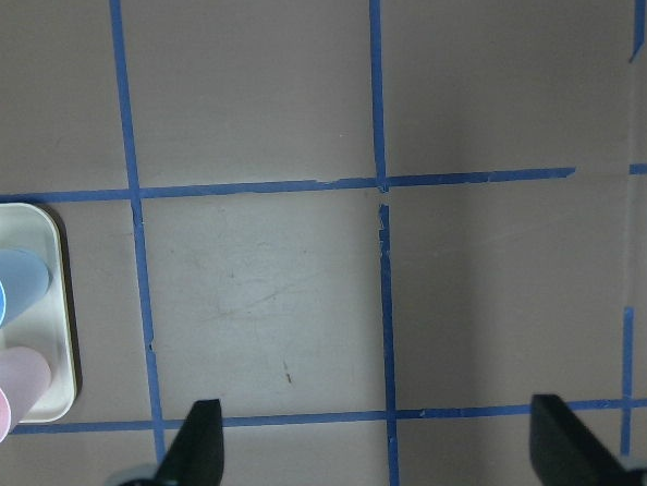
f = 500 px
1. How far off is the cup at column 17, row 372 from the hand's fingertips, in centimetres? Digits only.
43.5
